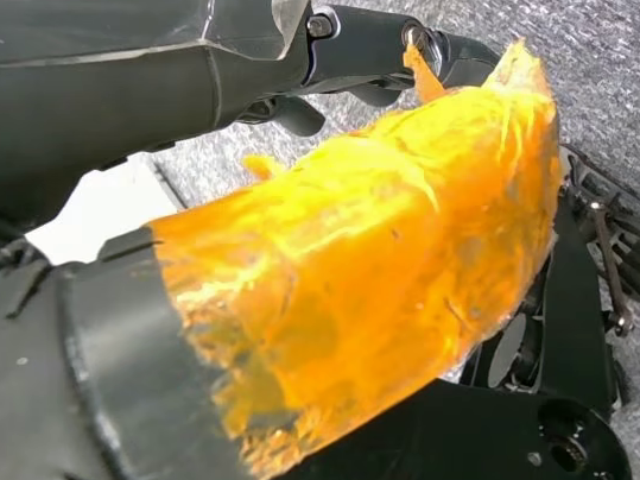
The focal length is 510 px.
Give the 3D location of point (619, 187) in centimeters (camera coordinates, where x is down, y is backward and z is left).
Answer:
(-4.2, -37.8, -23.6)

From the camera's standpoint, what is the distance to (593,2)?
14.67 inches

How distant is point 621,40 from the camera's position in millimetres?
365

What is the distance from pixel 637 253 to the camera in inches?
14.73

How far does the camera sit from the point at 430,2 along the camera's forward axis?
0.47m

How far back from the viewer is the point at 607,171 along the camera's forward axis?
1.284ft

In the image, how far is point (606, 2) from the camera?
36.6cm

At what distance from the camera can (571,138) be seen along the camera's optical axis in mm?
407

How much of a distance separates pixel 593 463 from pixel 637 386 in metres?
0.26

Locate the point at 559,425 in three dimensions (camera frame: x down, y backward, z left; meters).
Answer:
(0.079, -0.208, -0.102)

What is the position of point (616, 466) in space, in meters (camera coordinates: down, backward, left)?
(0.092, -0.196, -0.120)

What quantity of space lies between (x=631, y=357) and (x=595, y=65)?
24.2 centimetres

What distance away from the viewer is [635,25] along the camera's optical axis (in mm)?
355

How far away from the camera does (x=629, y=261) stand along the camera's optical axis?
0.38 m
